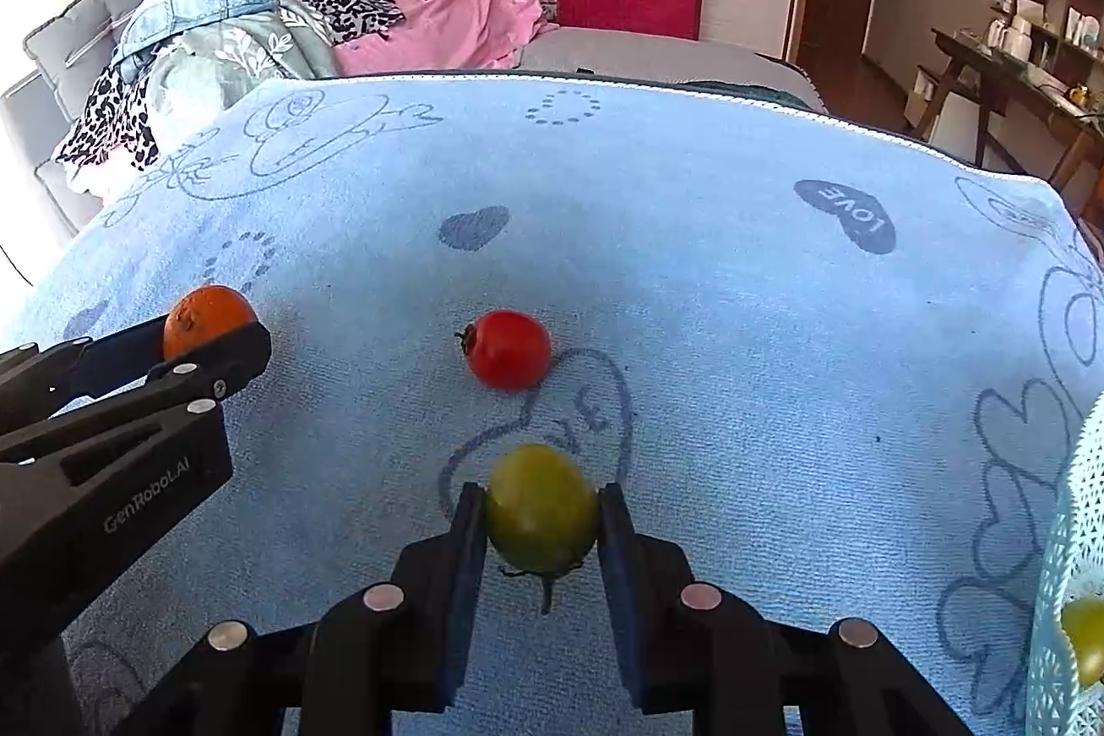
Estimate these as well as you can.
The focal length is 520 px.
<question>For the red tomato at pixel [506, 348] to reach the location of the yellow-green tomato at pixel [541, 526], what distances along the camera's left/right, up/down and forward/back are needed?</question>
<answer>1.1 cm to the right, 4.1 cm down and 6.8 cm back</answer>
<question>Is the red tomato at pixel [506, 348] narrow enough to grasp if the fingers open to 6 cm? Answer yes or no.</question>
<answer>yes</answer>
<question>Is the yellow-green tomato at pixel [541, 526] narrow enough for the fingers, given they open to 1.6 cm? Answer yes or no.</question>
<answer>no</answer>
